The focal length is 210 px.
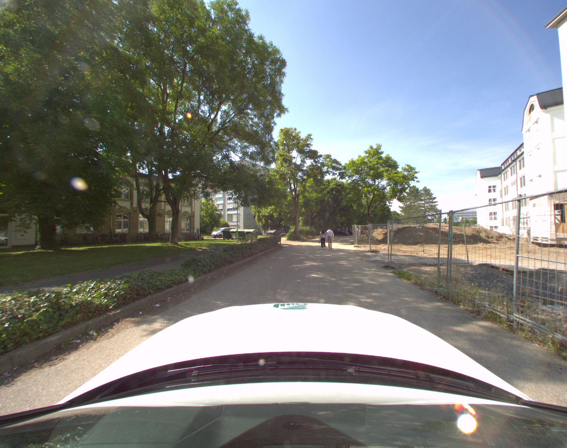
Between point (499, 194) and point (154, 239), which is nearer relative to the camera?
point (154, 239)

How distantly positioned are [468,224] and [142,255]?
129 feet

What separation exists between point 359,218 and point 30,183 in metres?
70.6

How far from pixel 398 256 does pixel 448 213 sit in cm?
852

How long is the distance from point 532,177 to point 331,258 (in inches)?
1584

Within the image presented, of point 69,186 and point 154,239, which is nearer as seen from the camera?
point 69,186

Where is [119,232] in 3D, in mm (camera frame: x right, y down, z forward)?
(-17972, 1061, 22771)

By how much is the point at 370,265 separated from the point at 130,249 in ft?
44.2

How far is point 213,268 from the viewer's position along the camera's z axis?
7.02 m

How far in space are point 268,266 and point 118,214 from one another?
2310 centimetres

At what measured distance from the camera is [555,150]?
27173mm

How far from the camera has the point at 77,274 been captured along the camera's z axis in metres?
6.50

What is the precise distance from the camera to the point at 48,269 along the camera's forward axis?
6.99 metres

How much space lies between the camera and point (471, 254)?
13.4m

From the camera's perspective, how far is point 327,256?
12.4 meters

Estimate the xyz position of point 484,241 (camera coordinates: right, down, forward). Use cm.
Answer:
(2089, 198, 2253)

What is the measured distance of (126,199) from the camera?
2322 centimetres

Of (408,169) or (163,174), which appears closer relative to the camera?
(163,174)

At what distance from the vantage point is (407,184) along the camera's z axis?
24.0 metres

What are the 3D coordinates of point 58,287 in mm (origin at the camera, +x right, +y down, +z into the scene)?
(-5594, 1560, 5172)

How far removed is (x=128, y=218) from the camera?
76.9 feet

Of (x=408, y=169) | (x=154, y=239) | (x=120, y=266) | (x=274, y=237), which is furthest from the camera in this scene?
(x=408, y=169)

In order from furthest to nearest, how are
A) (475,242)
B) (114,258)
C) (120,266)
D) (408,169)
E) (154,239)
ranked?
(408,169) → (475,242) → (154,239) → (114,258) → (120,266)
